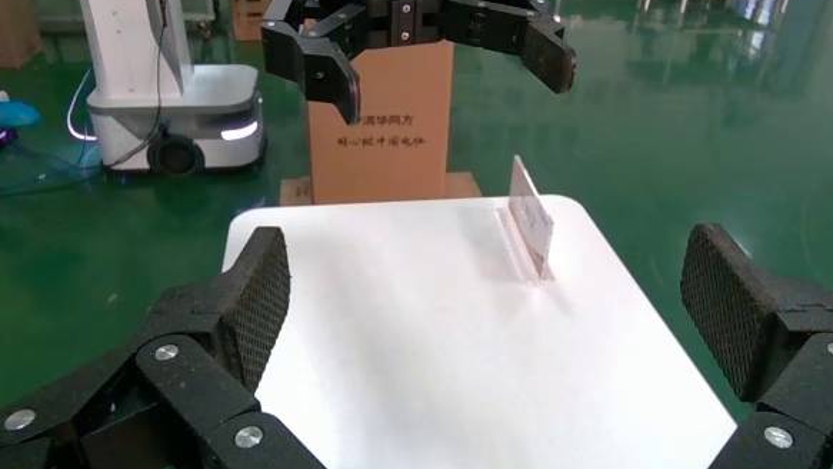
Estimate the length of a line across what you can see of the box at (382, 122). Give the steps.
Real size ≈ 37.2 cm
Edges: (309, 126), (449, 119)
Size in pixels = √((449 - 309)² + (126 - 119)²) = 140 px
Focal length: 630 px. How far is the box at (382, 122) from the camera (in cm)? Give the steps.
Distance = focal length · real size / size in pixels = 630 · 37.2 / 140 = 167.4 cm
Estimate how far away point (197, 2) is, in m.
4.114
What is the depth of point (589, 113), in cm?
296.7
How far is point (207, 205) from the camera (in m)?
2.265
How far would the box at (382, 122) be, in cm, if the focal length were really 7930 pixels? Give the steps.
Distance = focal length · real size / size in pixels = 7930 · 37.2 / 140 = 2107.1 cm
